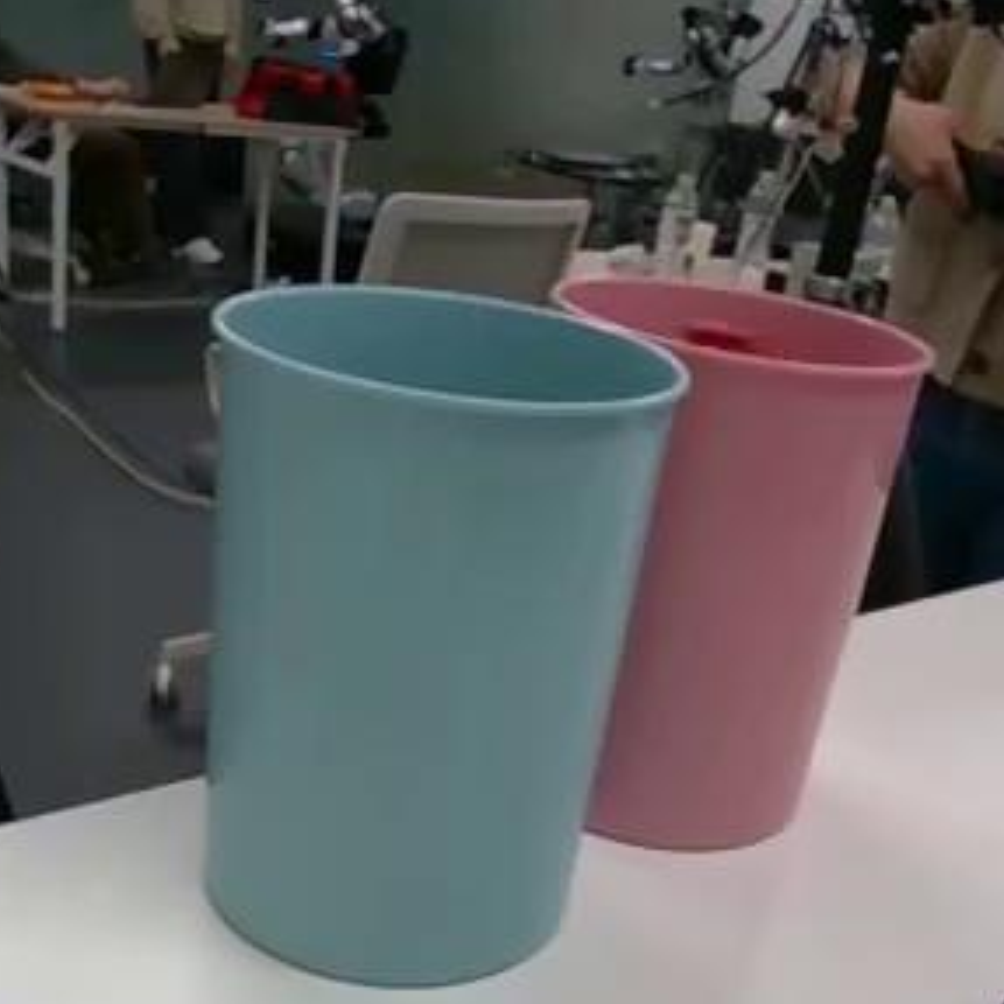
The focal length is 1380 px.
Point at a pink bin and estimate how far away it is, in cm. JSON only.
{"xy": [732, 589], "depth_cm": 53.1}
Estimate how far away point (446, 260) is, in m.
1.671
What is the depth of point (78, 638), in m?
2.476
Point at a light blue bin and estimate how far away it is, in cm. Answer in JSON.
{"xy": [414, 655], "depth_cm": 41.3}
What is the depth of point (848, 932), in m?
0.549
